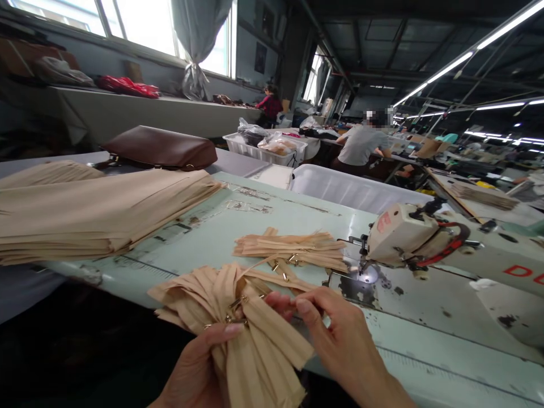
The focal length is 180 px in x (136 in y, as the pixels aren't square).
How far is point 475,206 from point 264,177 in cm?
134.1

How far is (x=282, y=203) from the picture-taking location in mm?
564

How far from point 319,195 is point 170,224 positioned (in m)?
1.012

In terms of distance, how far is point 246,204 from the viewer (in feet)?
1.764

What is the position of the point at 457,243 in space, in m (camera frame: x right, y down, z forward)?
(0.208, 0.060, 0.169)

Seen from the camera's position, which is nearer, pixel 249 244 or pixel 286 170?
pixel 249 244

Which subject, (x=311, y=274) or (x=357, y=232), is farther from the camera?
(x=357, y=232)

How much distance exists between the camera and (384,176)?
7.236 ft

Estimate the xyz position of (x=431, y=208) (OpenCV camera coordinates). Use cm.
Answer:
(23.4, 0.8, 22.5)

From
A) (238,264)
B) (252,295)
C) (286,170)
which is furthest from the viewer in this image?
(286,170)

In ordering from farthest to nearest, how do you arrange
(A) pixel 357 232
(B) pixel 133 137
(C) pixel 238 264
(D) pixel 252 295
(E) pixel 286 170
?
(E) pixel 286 170, (B) pixel 133 137, (A) pixel 357 232, (C) pixel 238 264, (D) pixel 252 295

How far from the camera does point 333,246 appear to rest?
41.9 centimetres

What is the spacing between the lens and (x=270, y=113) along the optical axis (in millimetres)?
3817

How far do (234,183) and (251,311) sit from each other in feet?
1.718

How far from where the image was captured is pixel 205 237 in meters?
0.406

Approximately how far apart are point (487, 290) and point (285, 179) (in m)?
0.771

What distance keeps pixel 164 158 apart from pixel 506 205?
1.900m

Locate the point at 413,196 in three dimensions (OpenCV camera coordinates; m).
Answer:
(0.988, -0.065, 1.091)

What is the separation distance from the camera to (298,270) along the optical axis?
343 mm

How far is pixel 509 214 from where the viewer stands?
94.2cm

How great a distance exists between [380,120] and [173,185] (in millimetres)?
1858

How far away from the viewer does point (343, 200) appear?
122.4 cm

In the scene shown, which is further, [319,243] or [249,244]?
[319,243]
